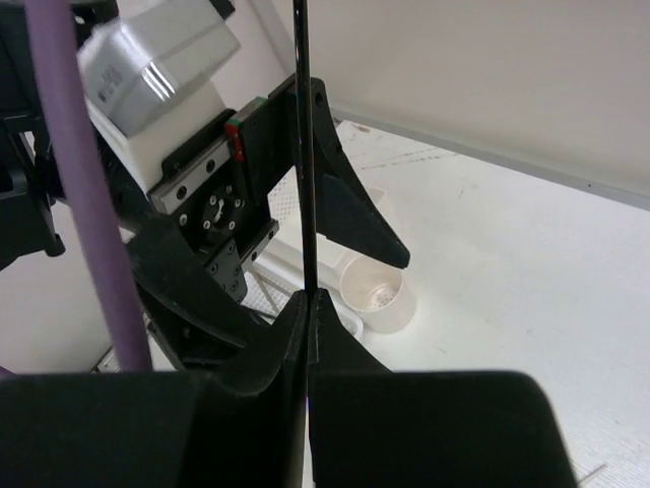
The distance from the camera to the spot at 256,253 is 24 cm.
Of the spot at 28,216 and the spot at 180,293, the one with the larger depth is the spot at 28,216.
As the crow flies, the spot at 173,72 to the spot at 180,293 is 8 cm.
